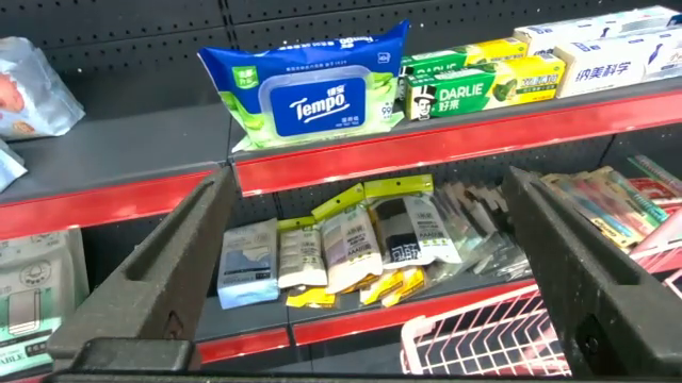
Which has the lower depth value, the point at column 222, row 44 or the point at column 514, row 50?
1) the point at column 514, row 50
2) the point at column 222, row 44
1) the point at column 514, row 50
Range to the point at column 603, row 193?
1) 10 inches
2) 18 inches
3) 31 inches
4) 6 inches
3) 31 inches
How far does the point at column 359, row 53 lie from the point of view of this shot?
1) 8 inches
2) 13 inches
2) 13 inches
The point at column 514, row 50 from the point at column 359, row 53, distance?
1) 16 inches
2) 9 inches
2) 9 inches
